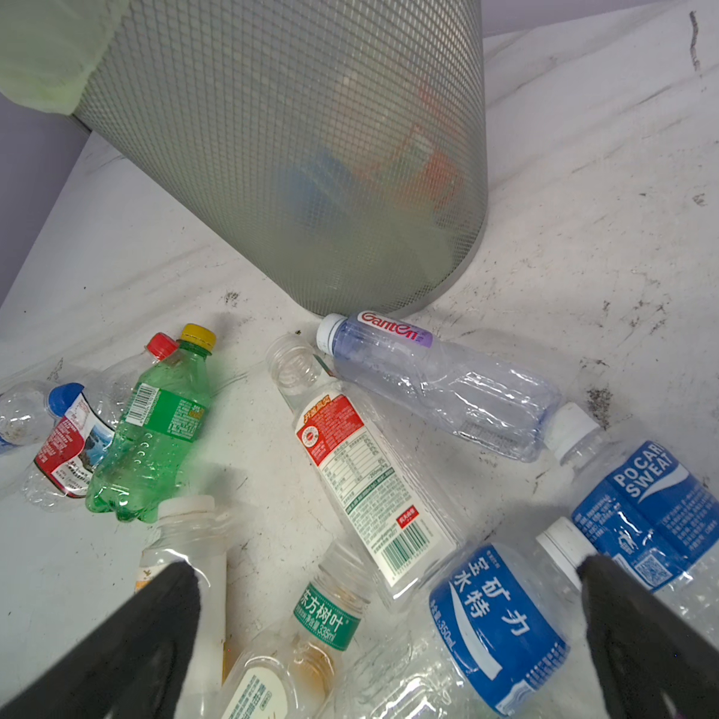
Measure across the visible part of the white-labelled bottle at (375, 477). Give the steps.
Actual size ≈ 20.1 cm
Endpoints: (296, 336), (431, 576)
Apparent size = √((431 − 296)² + (576 − 336)²) = 275 px
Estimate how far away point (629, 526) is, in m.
0.199
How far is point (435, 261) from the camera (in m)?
0.308
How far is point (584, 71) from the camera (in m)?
0.386
